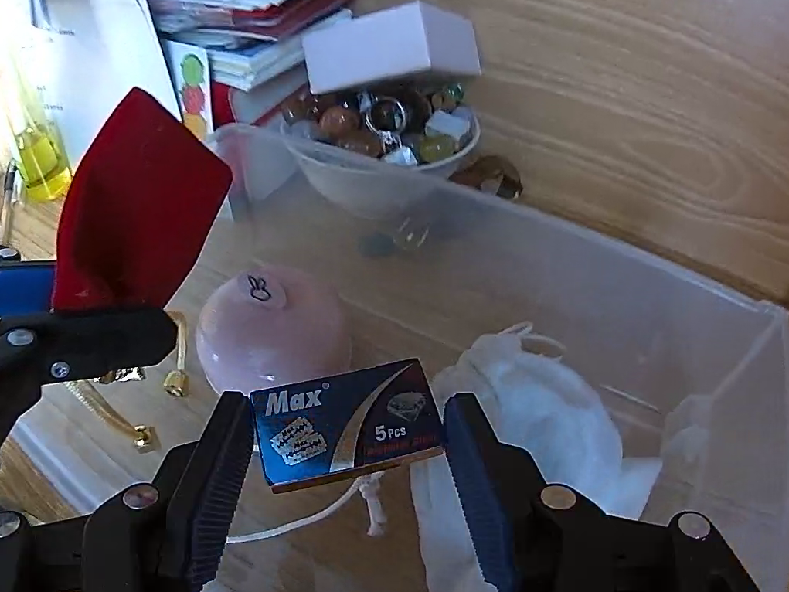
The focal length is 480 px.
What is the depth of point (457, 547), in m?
0.109
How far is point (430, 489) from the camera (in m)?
0.117
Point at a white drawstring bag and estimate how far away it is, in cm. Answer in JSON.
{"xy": [515, 416], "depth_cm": 12.6}
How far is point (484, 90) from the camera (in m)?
0.258
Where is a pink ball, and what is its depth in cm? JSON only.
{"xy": [274, 332], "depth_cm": 16.5}
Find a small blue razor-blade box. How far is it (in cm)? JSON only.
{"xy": [348, 424], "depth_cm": 11.6}
